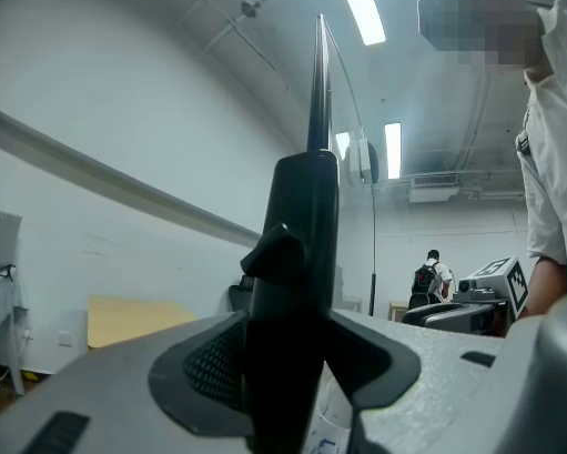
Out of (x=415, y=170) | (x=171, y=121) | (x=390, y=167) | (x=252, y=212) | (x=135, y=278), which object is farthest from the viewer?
(x=415, y=170)

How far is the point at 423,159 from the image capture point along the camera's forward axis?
2.561 metres

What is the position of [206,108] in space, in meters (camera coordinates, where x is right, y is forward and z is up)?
(-0.712, 1.305, 1.110)

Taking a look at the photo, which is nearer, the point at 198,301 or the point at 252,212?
the point at 198,301

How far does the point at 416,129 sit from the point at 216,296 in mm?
3574

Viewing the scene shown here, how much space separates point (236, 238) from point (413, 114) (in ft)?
9.779

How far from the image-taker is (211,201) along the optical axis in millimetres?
1385

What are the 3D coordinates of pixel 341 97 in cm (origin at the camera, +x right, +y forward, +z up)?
(77.5, 189.2, 177.3)

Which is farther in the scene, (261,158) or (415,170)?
(415,170)

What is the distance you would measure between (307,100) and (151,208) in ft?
7.467

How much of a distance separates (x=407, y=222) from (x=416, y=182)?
1.002m

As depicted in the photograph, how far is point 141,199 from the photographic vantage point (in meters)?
0.956

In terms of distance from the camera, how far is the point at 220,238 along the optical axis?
1.501 metres

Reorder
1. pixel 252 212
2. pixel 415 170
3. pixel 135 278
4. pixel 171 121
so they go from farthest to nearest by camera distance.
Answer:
pixel 415 170 > pixel 252 212 > pixel 171 121 > pixel 135 278

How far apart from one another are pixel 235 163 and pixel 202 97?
0.726m

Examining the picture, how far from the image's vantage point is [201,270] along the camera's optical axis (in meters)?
1.324

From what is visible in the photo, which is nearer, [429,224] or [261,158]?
[261,158]

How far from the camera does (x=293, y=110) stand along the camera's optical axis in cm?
201.7

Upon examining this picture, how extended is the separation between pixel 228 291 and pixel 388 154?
269.7 centimetres

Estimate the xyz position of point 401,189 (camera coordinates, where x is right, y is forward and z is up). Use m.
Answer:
(2.714, 3.373, 0.889)

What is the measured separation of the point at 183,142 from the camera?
115.4cm

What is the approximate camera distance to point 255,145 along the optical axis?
6.137ft

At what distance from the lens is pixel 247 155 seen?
5.792 feet
